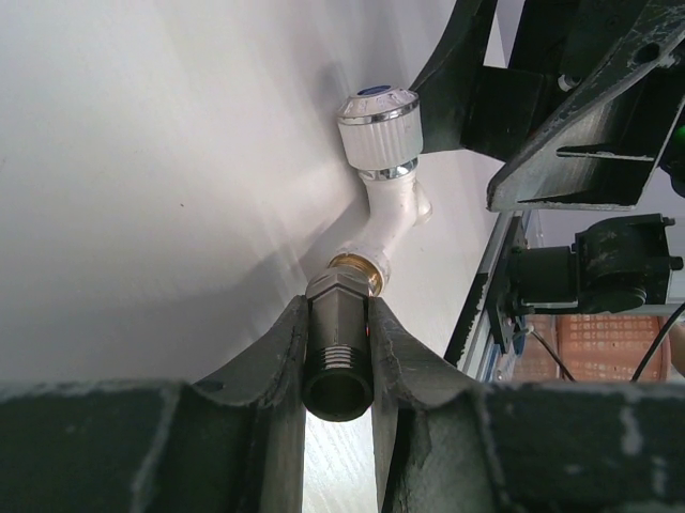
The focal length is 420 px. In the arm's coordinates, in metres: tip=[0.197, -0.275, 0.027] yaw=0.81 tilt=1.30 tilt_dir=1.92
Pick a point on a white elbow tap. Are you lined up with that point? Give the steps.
White elbow tap: pixel (379, 118)
Where the gripper would land if lowered straight down: (339, 309)
Gap right in the image ≈ 0.023 m
Gap up in the image ≈ 0.083 m
Image right, in the arm's axes = (cos(yaw), sin(yaw)) = (cos(0.81), sin(0.81)) = (0.689, 0.724)
Image up, in the arm's axes = (-sin(yaw), cos(yaw)) = (-0.724, 0.689)
Move = gap right × image right + gap up × image up = 0.023 × (0.689, 0.724) + 0.083 × (-0.724, 0.689) = (-0.044, 0.074) m
Target = tip + move = (0.197, -0.275) + (-0.044, 0.074) = (0.153, -0.201) m
Length of the move = √((-0.044)² + 0.074²) = 0.086 m
Lined up (within 0.02 m)? 0.086 ≥ 0.02, so no
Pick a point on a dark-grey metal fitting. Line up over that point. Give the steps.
Dark-grey metal fitting: pixel (338, 376)
Where the gripper would land if lowered straight down: (339, 309)
Gap right in the image ≈ -0.024 m
Gap up in the image ≈ -0.020 m
Image right, in the arm's axes = (cos(yaw), sin(yaw)) = (cos(0.81), sin(0.81)) = (0.689, 0.724)
Image up, in the arm's axes = (-sin(yaw), cos(yaw)) = (-0.724, 0.689)
Move = gap right × image right + gap up × image up = -0.024 × (0.689, 0.724) + (-0.020) × (-0.724, 0.689) = (-0.002, -0.031) m
Target = tip + move = (0.197, -0.275) + (-0.002, -0.031) = (0.195, -0.306) m
Length of the move = √((-0.002)² + (-0.031)²) = 0.031 m
Lined up before moving (within 0.02 m)? 0.031 ≥ 0.02, so no
